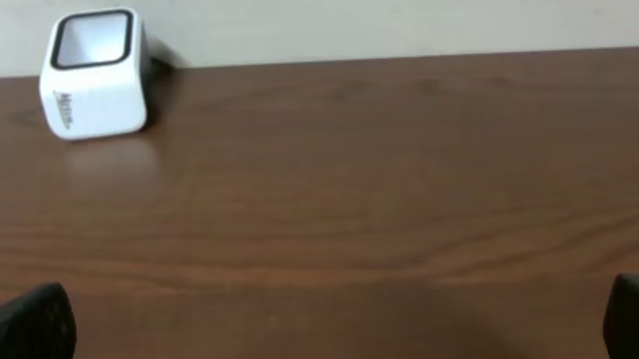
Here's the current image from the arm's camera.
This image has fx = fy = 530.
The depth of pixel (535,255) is 32.7 centimetres.
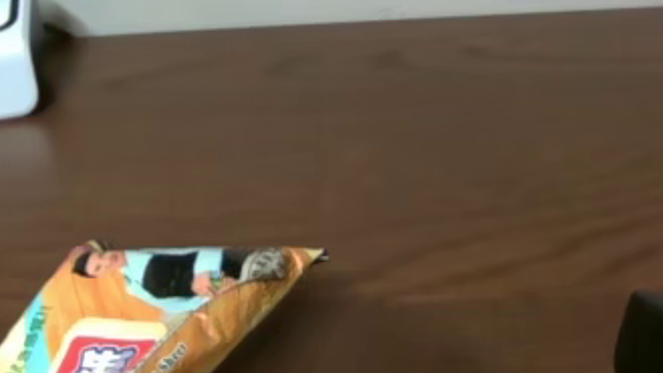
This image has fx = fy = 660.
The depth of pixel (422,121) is 45.5 centimetres.
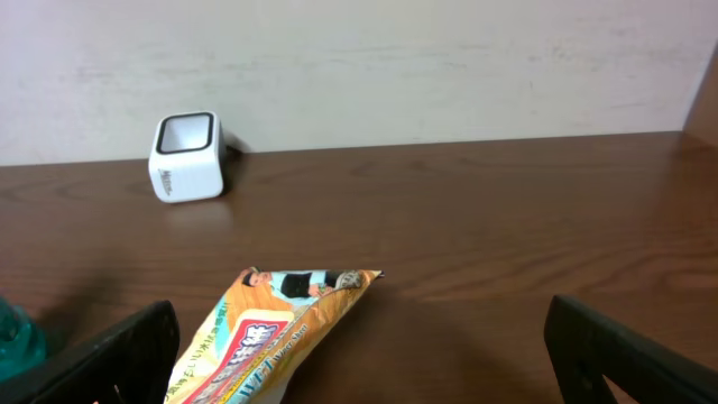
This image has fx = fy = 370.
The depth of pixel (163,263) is 37.8 centimetres.
